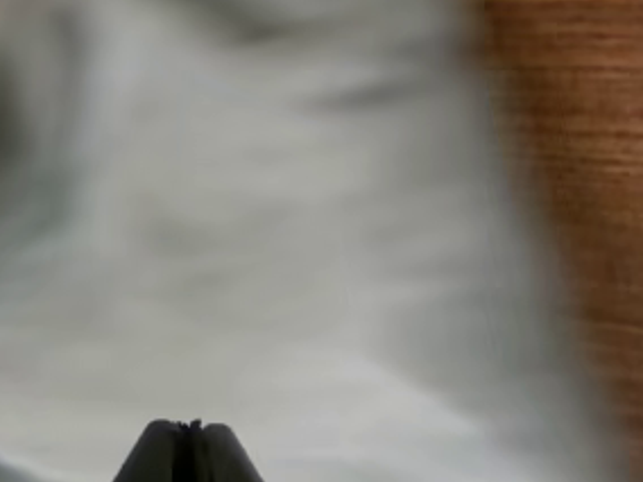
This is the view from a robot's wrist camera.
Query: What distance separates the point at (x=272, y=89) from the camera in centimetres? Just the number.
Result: 13.8
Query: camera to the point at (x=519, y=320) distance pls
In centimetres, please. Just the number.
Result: 15.0
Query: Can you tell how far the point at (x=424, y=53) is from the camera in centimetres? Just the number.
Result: 13.0
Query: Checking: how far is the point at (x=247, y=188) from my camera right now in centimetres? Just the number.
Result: 15.0
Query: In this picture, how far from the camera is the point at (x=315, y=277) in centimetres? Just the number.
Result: 15.6
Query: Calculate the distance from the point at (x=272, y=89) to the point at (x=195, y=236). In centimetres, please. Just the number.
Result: 3.8
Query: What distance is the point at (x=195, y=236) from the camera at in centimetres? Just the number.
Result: 15.7
